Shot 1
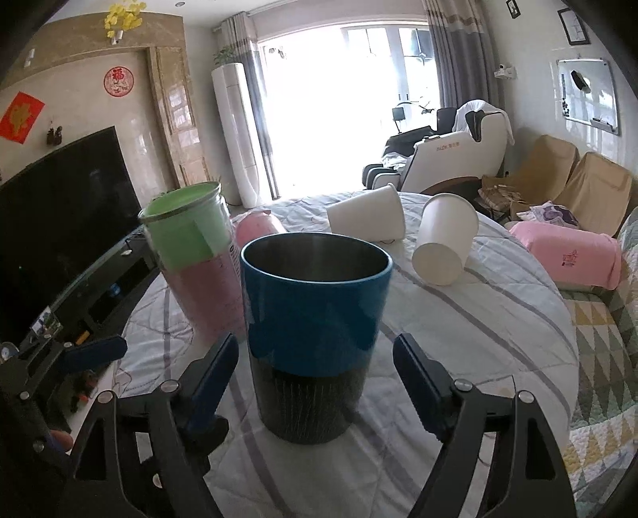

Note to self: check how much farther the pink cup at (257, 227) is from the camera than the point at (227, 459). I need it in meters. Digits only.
0.135

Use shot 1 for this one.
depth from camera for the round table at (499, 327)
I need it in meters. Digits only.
0.160

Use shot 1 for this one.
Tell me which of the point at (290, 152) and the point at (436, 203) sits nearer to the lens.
point at (436, 203)

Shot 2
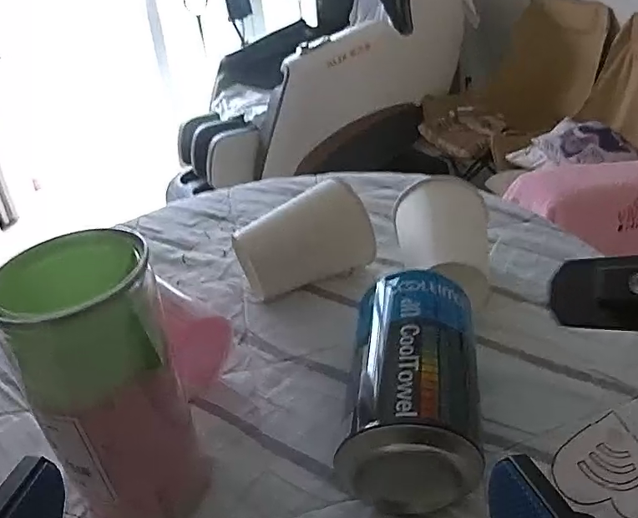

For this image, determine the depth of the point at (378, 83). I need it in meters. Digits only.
1.765

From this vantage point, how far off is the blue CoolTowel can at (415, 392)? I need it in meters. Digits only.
0.194

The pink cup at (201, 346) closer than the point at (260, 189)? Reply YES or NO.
YES

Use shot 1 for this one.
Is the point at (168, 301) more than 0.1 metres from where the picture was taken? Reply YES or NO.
YES

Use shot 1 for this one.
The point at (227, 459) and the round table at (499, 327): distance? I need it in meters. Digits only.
0.226

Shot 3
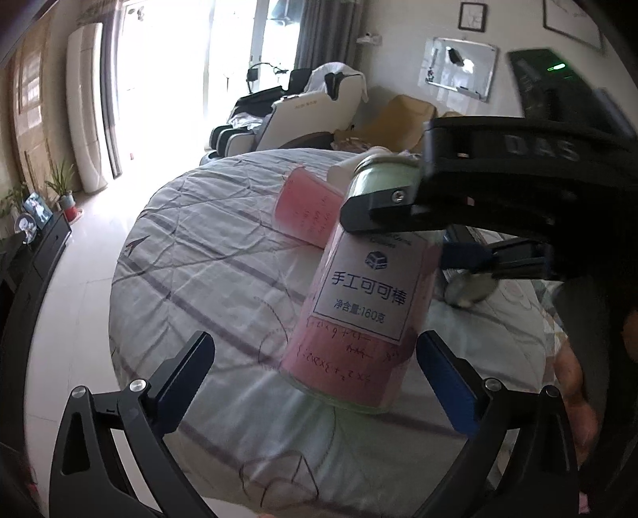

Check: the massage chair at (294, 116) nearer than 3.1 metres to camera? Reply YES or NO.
YES

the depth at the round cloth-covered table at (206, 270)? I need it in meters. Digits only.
0.196

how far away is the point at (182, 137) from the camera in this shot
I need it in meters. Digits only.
2.169

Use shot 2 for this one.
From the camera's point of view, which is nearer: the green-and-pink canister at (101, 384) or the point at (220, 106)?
green-and-pink canister at (101, 384)

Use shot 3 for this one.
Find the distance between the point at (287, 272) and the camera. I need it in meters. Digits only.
0.209

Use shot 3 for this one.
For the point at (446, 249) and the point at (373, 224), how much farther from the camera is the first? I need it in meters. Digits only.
0.049

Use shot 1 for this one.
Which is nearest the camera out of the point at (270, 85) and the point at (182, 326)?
point at (182, 326)

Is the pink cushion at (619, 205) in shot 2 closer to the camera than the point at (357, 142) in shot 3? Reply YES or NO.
YES

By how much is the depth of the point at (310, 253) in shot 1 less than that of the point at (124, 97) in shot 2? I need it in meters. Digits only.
2.513

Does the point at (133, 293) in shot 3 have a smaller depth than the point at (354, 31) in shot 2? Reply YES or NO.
YES

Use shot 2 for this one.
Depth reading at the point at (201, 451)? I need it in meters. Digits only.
0.229

